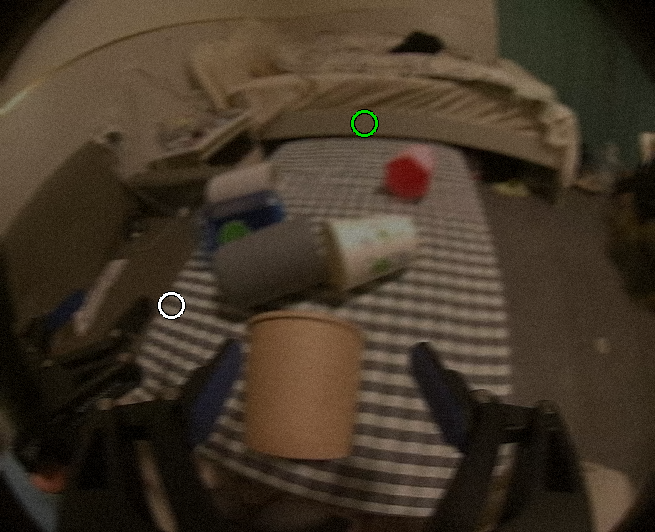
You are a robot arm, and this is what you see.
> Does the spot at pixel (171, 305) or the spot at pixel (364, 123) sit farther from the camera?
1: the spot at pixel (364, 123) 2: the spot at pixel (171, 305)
1
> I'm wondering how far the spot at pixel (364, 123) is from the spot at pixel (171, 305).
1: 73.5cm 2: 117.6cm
2
